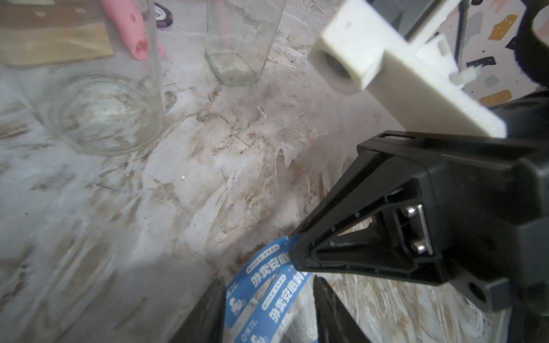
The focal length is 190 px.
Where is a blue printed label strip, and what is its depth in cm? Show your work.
Position in the image: (271, 259)
Endpoints: (246, 263), (265, 281)
Apparent size = sqrt((265 - 246)^2 + (281 - 263)^2) = 26 px
Real size: about 1.6 cm
Distance = focal length * real size / apparent size = 190 * 1.6 / 26 = 11.7 cm
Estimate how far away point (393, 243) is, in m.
0.108
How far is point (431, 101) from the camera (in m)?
0.088
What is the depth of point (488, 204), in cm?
7.6
